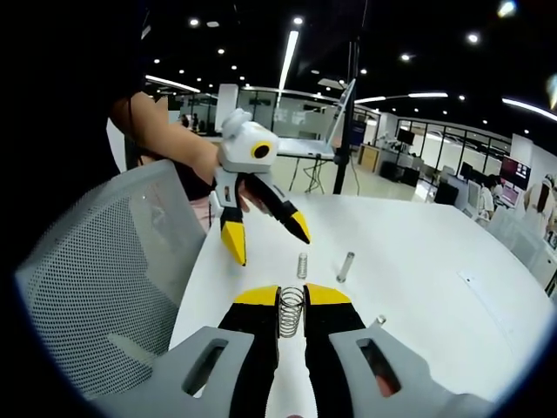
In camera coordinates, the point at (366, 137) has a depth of 213 inches.
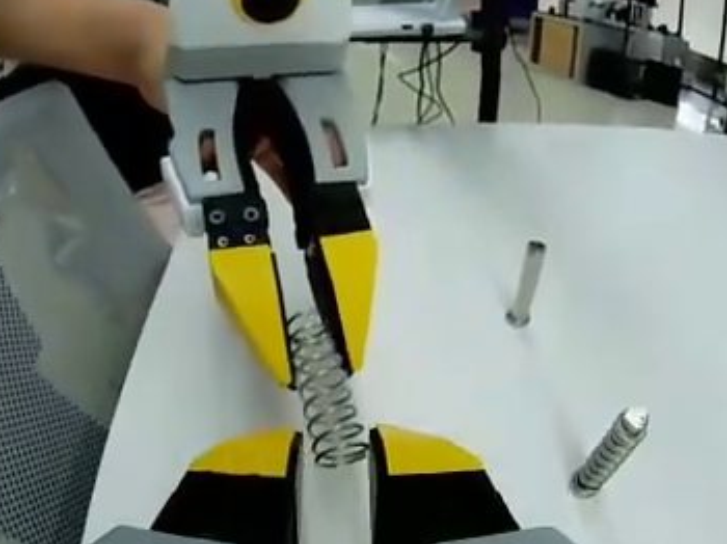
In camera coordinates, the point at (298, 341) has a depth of 6 inches.
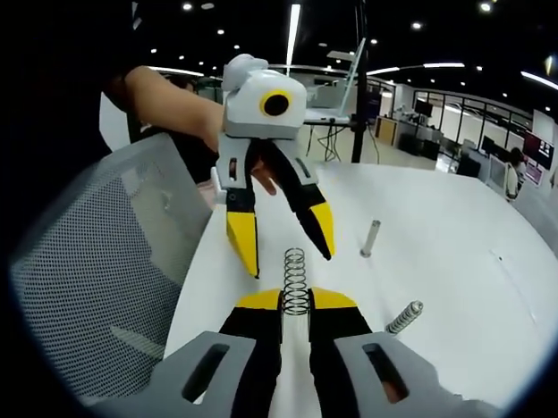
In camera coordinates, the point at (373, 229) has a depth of 9 inches.
